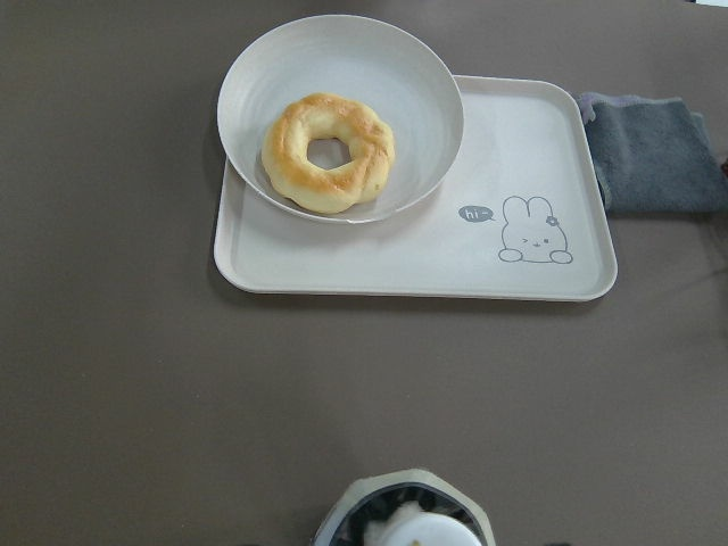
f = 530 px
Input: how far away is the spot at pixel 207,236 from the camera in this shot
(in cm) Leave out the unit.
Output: 40
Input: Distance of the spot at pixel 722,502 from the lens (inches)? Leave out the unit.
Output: 14
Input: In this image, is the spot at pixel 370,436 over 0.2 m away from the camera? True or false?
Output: true
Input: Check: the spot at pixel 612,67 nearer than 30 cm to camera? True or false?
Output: false
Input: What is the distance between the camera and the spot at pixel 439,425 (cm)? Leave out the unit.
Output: 35
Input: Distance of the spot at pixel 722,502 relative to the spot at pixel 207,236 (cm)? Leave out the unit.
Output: 40
